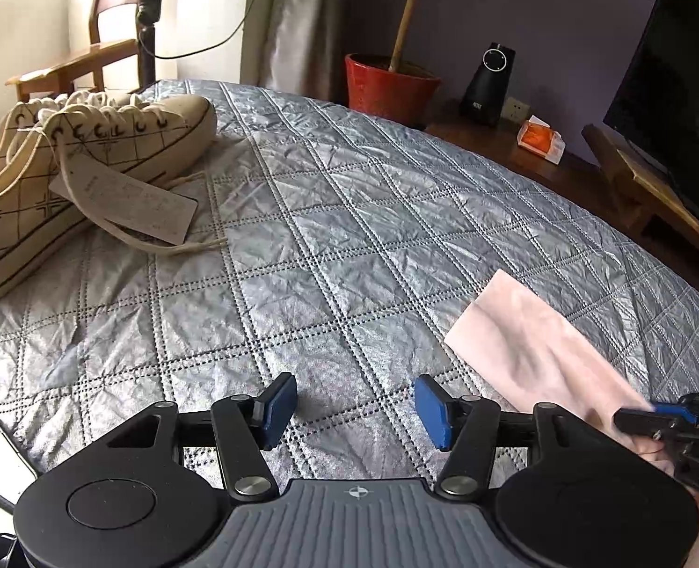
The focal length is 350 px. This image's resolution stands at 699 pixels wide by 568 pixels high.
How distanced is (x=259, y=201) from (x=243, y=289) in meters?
0.09

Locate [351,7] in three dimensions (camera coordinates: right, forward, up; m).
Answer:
(0.001, 0.859, 0.885)

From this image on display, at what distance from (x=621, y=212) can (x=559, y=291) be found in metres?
0.80

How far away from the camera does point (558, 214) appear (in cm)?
33.8

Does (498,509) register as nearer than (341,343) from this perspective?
Yes

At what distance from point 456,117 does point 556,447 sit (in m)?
1.01

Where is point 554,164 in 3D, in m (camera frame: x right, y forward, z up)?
(0.578, 0.833, 0.348)

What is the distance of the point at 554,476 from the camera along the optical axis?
5.5 centimetres

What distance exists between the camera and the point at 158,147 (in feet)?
0.77

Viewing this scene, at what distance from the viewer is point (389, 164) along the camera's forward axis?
319mm

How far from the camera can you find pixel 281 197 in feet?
0.87

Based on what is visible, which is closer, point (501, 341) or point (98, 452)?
point (98, 452)

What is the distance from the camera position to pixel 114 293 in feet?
0.58

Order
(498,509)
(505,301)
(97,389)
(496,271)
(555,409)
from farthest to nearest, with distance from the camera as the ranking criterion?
(496,271) > (505,301) > (97,389) > (555,409) > (498,509)

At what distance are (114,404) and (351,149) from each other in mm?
292

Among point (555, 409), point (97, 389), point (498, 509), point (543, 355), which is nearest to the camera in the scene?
point (498, 509)

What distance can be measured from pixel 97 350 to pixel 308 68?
0.94 m

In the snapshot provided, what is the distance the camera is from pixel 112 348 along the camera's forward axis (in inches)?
6.16

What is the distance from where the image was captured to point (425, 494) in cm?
5.7

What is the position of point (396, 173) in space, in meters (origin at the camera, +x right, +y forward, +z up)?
(0.043, 0.311, 0.102)

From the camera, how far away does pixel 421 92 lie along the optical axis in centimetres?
77.6

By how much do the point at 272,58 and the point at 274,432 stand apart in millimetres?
1041

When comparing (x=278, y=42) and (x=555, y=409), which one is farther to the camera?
(x=278, y=42)
